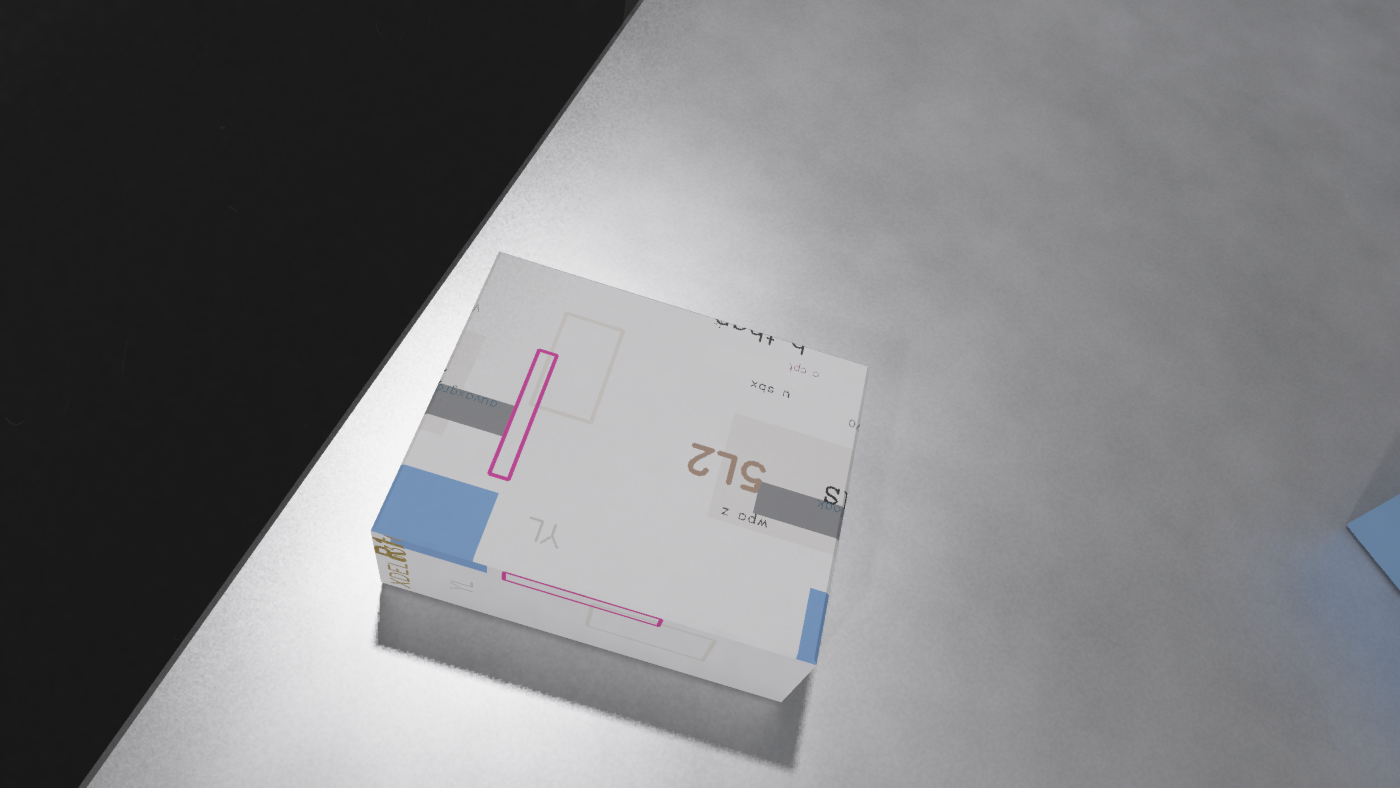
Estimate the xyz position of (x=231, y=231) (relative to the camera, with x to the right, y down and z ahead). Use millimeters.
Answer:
(-160, -56, 355)

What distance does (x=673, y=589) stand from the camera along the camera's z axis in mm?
187

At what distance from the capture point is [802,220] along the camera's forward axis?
0.904 feet

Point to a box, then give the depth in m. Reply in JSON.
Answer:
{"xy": [630, 479], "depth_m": 0.197}

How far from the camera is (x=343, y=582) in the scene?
0.204 meters

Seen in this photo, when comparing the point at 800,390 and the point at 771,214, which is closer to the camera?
the point at 800,390

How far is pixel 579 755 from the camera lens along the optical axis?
195mm

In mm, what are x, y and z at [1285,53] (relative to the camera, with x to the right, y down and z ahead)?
(201, -117, 357)

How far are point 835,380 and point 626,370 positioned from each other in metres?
0.044

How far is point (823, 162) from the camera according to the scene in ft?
0.946

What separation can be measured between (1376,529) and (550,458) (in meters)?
0.199

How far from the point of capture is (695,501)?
0.197 metres

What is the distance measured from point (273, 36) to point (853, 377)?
0.754 feet

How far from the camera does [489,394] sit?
20.1cm

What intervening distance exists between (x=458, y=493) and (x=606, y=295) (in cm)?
5.4

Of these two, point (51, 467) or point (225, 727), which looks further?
point (51, 467)

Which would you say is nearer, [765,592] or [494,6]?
[765,592]

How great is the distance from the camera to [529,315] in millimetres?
212
